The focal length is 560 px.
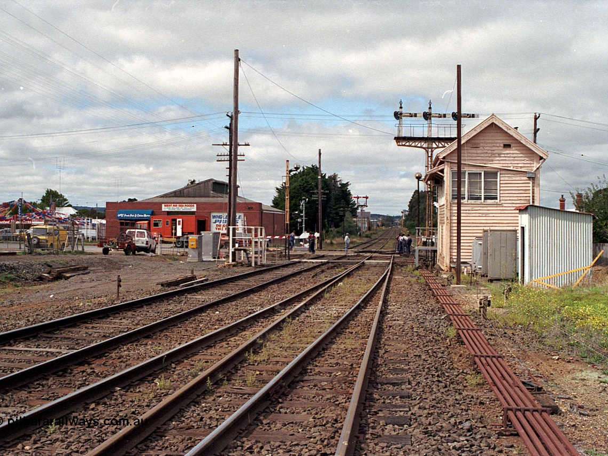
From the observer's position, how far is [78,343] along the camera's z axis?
28.9 feet

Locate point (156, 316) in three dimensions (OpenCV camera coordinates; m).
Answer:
(-3.04, 1.83, 11.49)

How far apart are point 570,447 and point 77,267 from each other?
21.6 meters

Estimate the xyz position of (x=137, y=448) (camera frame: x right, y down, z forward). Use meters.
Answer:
(-1.39, 1.85, 4.67)

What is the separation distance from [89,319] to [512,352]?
777cm

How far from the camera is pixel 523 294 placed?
13591 mm

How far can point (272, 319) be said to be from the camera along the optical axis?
11551 mm

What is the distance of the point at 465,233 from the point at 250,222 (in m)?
41.1

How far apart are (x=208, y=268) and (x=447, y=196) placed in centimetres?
1077

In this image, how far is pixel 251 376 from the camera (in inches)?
272

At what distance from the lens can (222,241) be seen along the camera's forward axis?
43666 mm

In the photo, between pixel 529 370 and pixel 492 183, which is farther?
pixel 492 183

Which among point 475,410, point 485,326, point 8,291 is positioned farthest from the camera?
point 8,291

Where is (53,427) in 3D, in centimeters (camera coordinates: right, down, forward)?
(-227, 181, 507)

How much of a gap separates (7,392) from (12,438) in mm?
1593

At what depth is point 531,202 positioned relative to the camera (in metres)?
22.9

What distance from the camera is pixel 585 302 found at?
40.8ft

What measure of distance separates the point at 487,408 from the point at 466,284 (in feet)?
46.1

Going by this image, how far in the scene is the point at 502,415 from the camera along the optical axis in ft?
18.7

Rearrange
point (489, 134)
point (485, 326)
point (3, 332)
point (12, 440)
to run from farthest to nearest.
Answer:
point (489, 134)
point (485, 326)
point (3, 332)
point (12, 440)

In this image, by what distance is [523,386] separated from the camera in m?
6.36

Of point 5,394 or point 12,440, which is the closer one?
point 12,440
